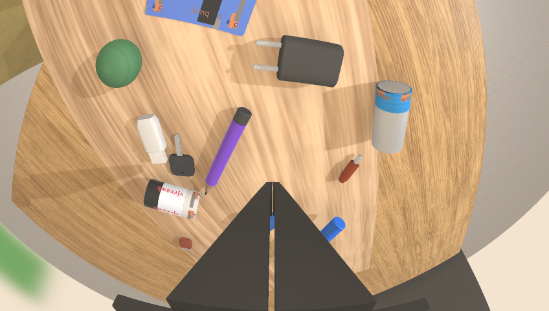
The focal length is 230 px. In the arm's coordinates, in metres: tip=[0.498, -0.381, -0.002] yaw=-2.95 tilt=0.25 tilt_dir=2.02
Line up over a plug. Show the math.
Plug: at (305, 61)
Spot straight below the gripper: (268, 130)
Gap right in the picture ≈ 0.026 m
Gap up in the picture ≈ 0.070 m
Picture right, in the arm's axes = (cos(yaw), sin(yaw)) = (cos(-2.95), sin(-2.95)) = (-0.982, -0.190)
Picture up, in the arm's axes = (-sin(yaw), cos(yaw)) = (0.190, -0.982)
Move = gap right × picture right + gap up × picture up = 0.026 × (-0.982, -0.190) + 0.070 × (0.190, -0.982) = (-0.012, -0.074) m
Target = tip + move = (0.498, -0.381) + (-0.012, -0.074) = (0.486, -0.455) m
Distance to move = √((-0.012)² + (-0.074)²) = 0.075 m
Already lined up (within 0.02 m)? 0.075 ≥ 0.02, so no
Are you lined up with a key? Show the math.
Key: at (181, 161)
Spot straight below the gripper: (268, 130)
Gap right in the picture ≈ -0.090 m
Gap up in the picture ≈ -0.030 m
Picture right, in the arm's axes = (cos(yaw), sin(yaw)) = (cos(-2.95), sin(-2.95)) = (-0.982, -0.190)
Picture up, in the arm's axes = (-sin(yaw), cos(yaw)) = (0.190, -0.982)
Move = gap right × picture right + gap up × picture up = -0.090 × (-0.982, -0.190) + (-0.030) × (0.190, -0.982) = (0.083, 0.047) m
Target = tip + move = (0.498, -0.381) + (0.083, 0.047) = (0.581, -0.334) m
Distance to move = √(0.083² + 0.047²) = 0.095 m
Lined up (within 0.02 m)? 0.095 ≥ 0.02, so no
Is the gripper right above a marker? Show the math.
Marker: at (227, 146)
Spot straight below the gripper: (268, 130)
Gap right in the picture ≈ -0.037 m
Gap up in the picture ≈ -0.008 m
Picture right, in the arm's axes = (cos(yaw), sin(yaw)) = (cos(-2.95), sin(-2.95)) = (-0.982, -0.190)
Picture up, in the arm's axes = (-sin(yaw), cos(yaw)) = (0.190, -0.982)
Move = gap right × picture right + gap up × picture up = -0.037 × (-0.982, -0.190) + (-0.008) × (0.190, -0.982) = (0.035, 0.015) m
Target = tip + move = (0.498, -0.381) + (0.035, 0.015) = (0.533, -0.366) m
Distance to move = √(0.035² + 0.015²) = 0.038 m
Lined up (within 0.02 m)? 0.038 ≥ 0.02, so no
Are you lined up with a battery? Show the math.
Battery: at (390, 116)
Spot straight below the gripper: (268, 130)
Gap right in the picture ≈ 0.103 m
Gap up in the picture ≈ 0.031 m
Picture right, in the arm's axes = (cos(yaw), sin(yaw)) = (cos(-2.95), sin(-2.95)) = (-0.982, -0.190)
Picture up, in the arm's axes = (-sin(yaw), cos(yaw)) = (0.190, -0.982)
Move = gap right × picture right + gap up × picture up = 0.103 × (-0.982, -0.190) + 0.031 × (0.190, -0.982) = (-0.095, -0.050) m
Target = tip + move = (0.498, -0.381) + (-0.095, -0.050) = (0.403, -0.431) m
Distance to move = √((-0.095)² + (-0.050)²) = 0.107 m
Lined up (within 0.02 m)? 0.107 ≥ 0.02, so no
